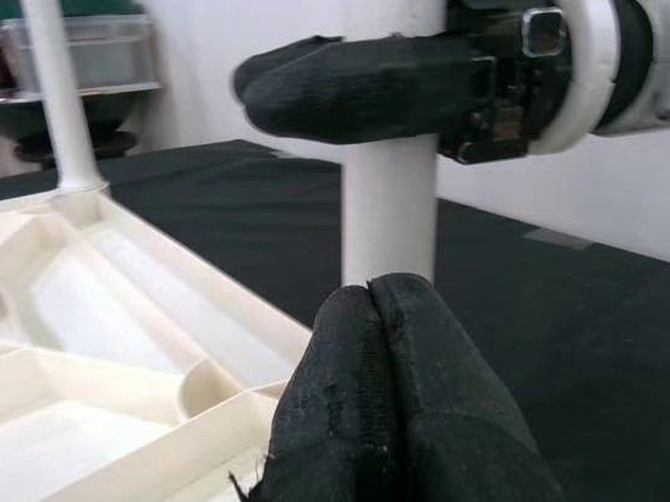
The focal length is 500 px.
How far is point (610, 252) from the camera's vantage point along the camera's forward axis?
1.505ft

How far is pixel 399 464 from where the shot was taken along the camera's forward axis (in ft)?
0.196

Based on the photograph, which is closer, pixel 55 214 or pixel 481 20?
pixel 481 20

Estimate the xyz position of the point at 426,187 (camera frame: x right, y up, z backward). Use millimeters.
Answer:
(34, 23, -181)

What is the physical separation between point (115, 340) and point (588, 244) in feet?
1.379

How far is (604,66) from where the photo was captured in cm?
16.1

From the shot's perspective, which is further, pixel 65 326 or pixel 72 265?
pixel 72 265

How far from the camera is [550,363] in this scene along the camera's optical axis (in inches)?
12.09

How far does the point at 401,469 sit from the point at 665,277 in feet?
1.463

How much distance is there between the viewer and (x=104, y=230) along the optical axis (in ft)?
1.533

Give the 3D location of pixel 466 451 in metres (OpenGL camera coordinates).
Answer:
(0.016, -0.024, -0.058)

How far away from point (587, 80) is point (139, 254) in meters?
0.357

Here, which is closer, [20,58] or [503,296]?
[503,296]

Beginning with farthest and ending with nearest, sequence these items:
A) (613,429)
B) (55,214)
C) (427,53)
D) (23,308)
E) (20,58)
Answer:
(20,58) → (55,214) → (23,308) → (613,429) → (427,53)

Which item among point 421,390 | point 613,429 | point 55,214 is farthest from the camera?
point 55,214

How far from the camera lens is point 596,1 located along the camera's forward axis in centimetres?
15.8

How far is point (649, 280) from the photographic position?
409 mm

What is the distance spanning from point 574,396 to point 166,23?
1018mm

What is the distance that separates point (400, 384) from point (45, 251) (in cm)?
44.6

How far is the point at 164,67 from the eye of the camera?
1.048 m

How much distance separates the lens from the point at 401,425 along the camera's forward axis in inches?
2.43

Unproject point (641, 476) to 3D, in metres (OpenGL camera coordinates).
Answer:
(0.144, -0.106, -0.228)

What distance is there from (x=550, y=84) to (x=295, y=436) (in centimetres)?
15.1
